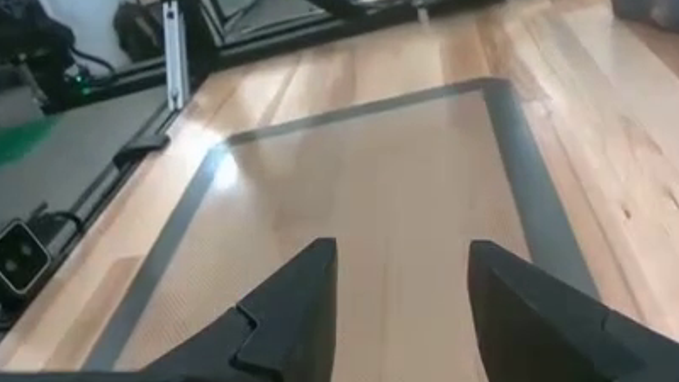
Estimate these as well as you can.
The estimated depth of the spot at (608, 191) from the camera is 0.33 meters.
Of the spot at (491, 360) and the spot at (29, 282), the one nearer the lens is the spot at (491, 360).
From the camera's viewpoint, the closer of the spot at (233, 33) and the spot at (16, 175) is the spot at (233, 33).
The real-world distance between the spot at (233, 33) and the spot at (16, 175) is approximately 2.96 meters.
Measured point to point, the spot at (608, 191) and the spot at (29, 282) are 0.41 meters apart.
